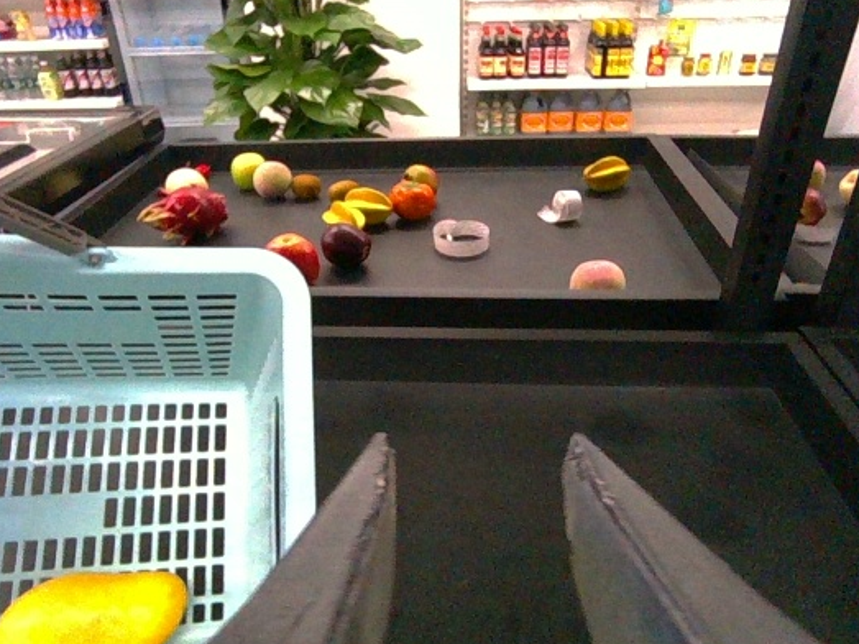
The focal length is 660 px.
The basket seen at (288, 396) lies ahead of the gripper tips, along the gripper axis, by 23 cm.
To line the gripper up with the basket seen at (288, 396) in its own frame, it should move 8 cm to the left and 17 cm down.
